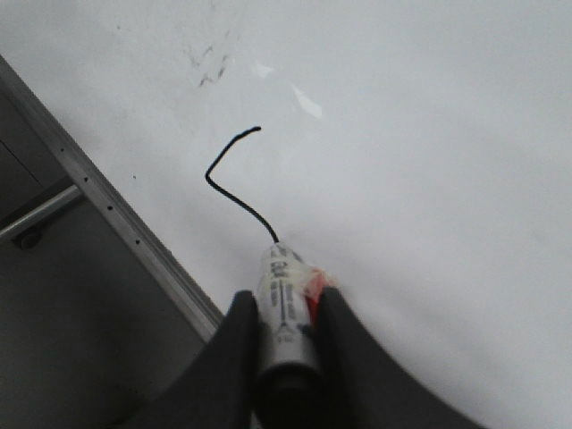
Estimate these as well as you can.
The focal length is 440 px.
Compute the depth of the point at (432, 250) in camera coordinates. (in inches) 6.8 inches
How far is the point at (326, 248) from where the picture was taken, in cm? 19.9 centimetres
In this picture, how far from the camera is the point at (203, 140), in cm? 23.6 centimetres
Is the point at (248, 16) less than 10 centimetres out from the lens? No
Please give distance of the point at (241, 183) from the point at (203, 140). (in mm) 35 millimetres
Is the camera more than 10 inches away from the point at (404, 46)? No
